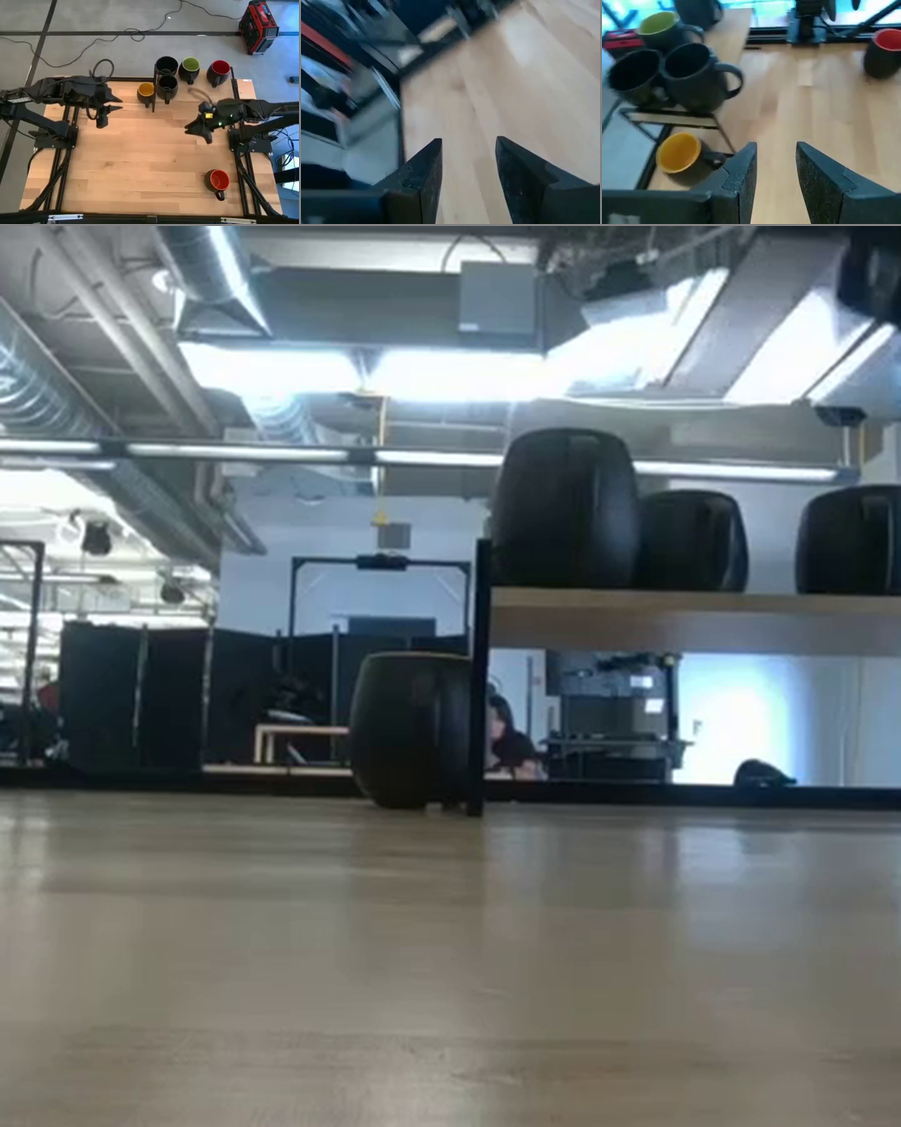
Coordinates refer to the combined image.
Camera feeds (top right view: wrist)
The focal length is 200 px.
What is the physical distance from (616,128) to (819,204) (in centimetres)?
199.2

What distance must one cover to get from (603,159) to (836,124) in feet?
5.65

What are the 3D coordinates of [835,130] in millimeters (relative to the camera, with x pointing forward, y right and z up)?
(490, 207, -45)

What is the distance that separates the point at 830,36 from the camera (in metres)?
0.66

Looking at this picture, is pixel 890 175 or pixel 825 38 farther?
pixel 825 38

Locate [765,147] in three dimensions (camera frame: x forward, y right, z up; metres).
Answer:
(0.494, 0.033, -0.088)

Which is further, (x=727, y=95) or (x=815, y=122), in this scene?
(x=815, y=122)

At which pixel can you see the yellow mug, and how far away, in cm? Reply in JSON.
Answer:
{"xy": [678, 152], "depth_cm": 44.2}

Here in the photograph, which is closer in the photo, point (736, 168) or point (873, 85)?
point (736, 168)

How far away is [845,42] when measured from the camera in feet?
2.17

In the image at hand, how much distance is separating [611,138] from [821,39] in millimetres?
1737

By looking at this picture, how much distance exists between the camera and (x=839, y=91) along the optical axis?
55.6 centimetres

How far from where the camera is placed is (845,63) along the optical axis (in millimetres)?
610

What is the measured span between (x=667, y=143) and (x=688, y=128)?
5.55 inches

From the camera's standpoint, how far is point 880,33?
1.669 ft

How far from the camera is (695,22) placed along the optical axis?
1.690ft

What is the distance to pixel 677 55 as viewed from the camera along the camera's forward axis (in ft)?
1.13

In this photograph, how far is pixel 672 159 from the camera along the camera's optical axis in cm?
43.3
